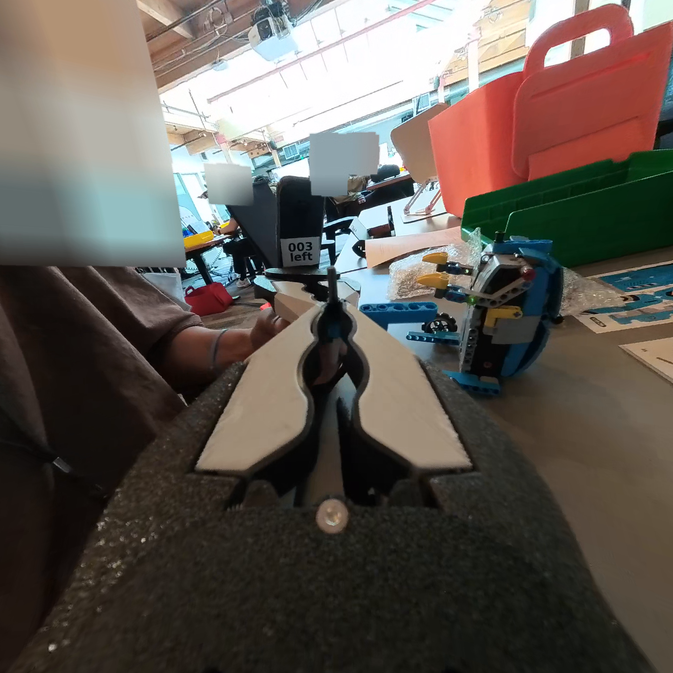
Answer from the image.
need distance the surface at [1, 465] to the surface at [4, 308]
Don't use digits.
one hundred twenty millimetres

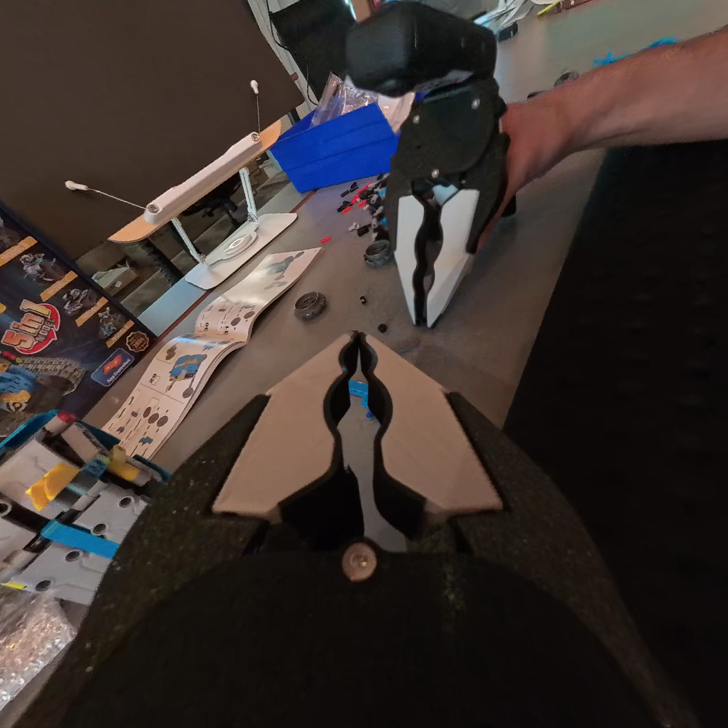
need distance the surface at [339, 171] to the surface at [406, 127]
Don't use digits.
four hundred seventeen millimetres

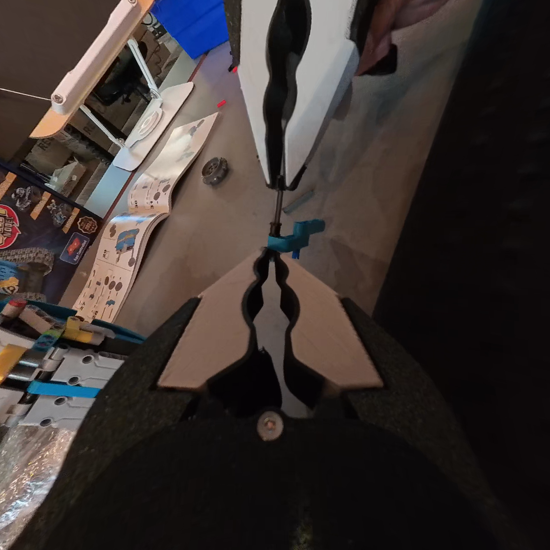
need distance the surface at [73, 282] to the surface at [521, 515]
Don't use digits.
five hundred forty-six millimetres

